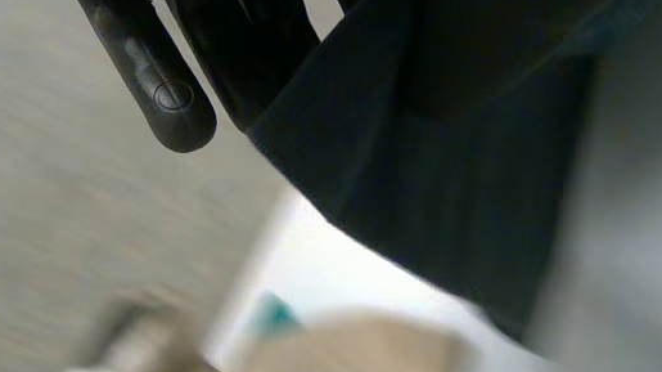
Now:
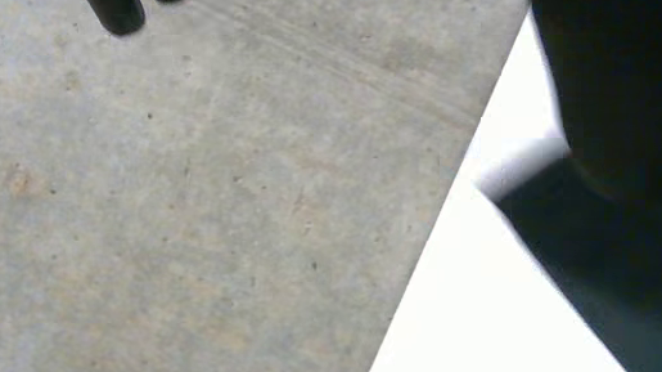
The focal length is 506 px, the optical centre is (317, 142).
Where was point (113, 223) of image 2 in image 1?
[47, 152]
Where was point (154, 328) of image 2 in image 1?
[74, 242]
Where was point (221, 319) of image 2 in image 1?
[132, 238]
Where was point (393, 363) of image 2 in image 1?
[268, 269]
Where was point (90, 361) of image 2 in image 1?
[13, 267]
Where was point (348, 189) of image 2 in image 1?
[242, 144]
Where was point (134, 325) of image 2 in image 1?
[56, 238]
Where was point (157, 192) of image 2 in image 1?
[89, 130]
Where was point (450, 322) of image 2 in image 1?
[312, 227]
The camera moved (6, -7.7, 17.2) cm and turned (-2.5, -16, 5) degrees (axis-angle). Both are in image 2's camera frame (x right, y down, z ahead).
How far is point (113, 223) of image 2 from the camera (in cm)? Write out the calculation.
In image 1: (47, 152)
Lens distortion: small
With the camera's turn undone = (47, 152) rotated by (2.5, 16, -5) degrees = (209, 145)
Disparity in x = 209 − 113 = 96 px
Pixels from centre = 209 − 317 = -108 px
Depth = (focal length × move right − pixels from centre × move ahead) ÷ disparity = (506 × 6 − (-108) × 17.2) ÷ 96 = (3036 − (-1857.6)) ÷ 96 = 4893.6 ÷ 96 = 51.0 cm
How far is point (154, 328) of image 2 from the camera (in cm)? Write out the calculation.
In image 1: (74, 242)
Lens distortion: small
With the camera's turn undone = (74, 242) rotated by (2.5, 16, -5) degrees = (240, 225)
Disparity in y = 225 − 328 = -103 px
Pixels from centre = 225 − 142 = 83 px
Depth = (focal length × move down − pixels from centre × move ahead) ÷ disparity = (506 × (-7.7) − 83 × 17.2) ÷ (-103) = (-3896.2 − 1427.6) ÷ (-103) = -5323.8 ÷ (-103) = 51.7 cm
